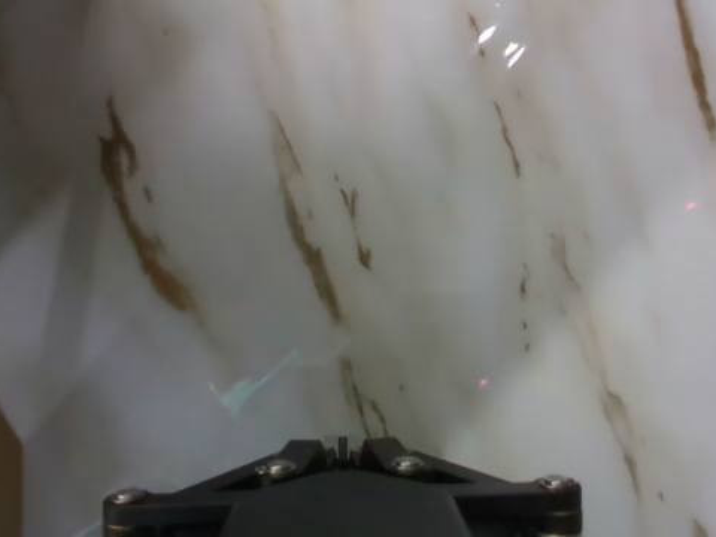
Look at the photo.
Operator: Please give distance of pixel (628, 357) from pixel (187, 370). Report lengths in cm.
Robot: 20.5
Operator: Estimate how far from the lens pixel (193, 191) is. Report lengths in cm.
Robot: 32.2
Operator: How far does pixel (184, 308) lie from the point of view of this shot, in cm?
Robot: 31.9
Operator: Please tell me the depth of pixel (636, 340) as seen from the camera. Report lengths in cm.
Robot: 31.3
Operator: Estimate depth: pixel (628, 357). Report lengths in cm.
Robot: 31.3
